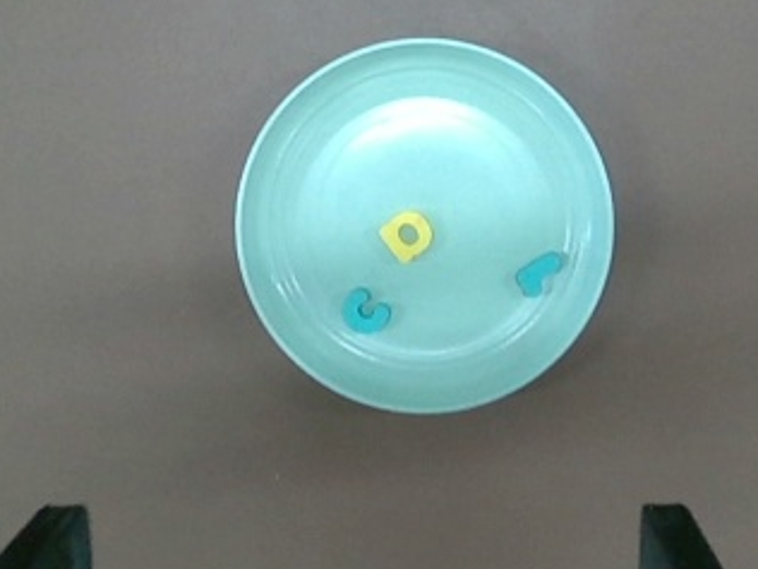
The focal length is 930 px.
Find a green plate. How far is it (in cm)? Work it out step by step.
Position in the image: (428, 193)
Edge pixels: (292, 93), (557, 358)
Apparent size = √((557 − 292)² + (358 − 93)²) = 375 px
True size ≈ 19.8 cm
Depth = focal length × true size ÷ apparent size = 930 × 19.8 ÷ 375 = 49.1 cm
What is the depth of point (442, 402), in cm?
49.7
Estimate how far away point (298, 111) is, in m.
0.488
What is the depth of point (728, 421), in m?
0.521
